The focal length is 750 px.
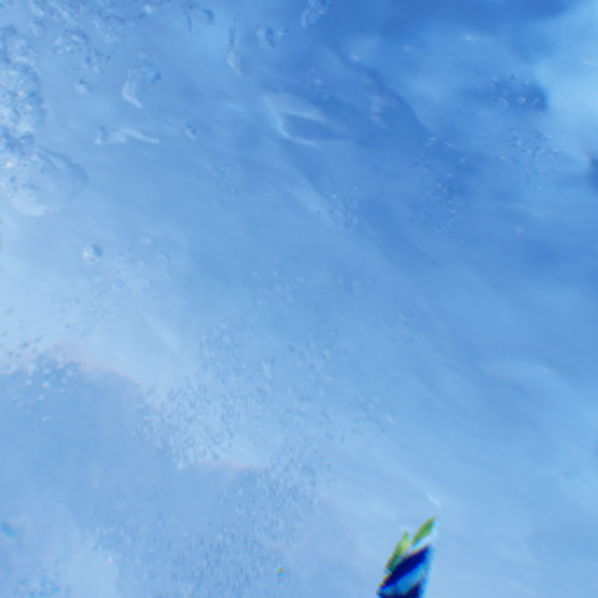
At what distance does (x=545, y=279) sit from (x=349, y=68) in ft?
18.2

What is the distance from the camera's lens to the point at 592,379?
16.9 metres

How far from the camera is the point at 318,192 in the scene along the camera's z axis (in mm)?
17084

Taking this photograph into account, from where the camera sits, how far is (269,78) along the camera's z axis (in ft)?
48.1

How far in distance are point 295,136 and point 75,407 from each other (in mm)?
11789

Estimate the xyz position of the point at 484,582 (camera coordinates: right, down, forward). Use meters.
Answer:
(6.96, 10.39, 32.90)

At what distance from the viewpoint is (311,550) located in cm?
2449

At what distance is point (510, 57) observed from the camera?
11022 mm

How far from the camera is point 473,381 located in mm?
20095

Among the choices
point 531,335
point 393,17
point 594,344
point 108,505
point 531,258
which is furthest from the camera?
point 108,505

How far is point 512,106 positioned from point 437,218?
3.83 meters

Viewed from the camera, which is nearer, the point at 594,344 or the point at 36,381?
the point at 594,344

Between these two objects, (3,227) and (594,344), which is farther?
(3,227)

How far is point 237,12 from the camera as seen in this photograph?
13545 millimetres

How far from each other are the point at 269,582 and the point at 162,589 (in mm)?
3942

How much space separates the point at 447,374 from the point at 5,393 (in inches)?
517

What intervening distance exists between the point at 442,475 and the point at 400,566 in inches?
923

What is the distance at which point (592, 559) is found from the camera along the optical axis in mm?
24579

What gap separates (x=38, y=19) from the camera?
1804cm

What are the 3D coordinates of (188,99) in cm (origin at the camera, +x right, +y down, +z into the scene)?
(-265, -479, 1704)

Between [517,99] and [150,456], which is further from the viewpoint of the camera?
[150,456]

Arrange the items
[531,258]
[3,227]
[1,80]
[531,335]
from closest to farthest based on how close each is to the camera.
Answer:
[531,258], [531,335], [1,80], [3,227]

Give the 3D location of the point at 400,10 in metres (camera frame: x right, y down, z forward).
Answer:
(1.62, -4.61, 11.38)
